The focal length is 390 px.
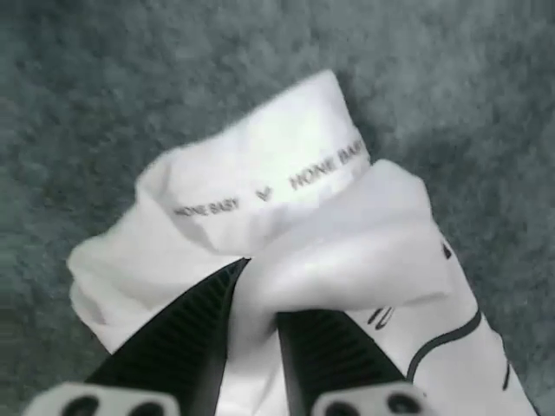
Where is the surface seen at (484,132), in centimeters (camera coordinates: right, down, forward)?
(6.8, -2.6, 13.6)

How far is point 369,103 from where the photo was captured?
13.1 centimetres

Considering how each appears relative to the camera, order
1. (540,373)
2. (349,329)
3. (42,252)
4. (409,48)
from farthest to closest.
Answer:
1. (540,373)
2. (42,252)
3. (409,48)
4. (349,329)

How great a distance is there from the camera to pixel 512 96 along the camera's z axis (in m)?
0.13

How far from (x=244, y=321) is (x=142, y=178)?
5.7 cm

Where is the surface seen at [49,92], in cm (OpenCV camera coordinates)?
(-7.7, -3.8, 12.8)

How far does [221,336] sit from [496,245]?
114 mm

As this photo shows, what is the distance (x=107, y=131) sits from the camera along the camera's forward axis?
0.13m

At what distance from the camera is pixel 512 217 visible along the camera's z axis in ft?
0.49

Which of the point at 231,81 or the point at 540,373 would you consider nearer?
the point at 231,81

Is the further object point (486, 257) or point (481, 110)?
point (486, 257)

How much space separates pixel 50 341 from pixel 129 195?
80 millimetres

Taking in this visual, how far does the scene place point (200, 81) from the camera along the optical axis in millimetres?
127

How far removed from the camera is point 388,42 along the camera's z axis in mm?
123

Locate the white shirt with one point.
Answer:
[286,165]

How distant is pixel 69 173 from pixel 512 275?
174mm

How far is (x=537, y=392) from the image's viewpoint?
0.18 meters

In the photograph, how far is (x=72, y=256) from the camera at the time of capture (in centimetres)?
13.9
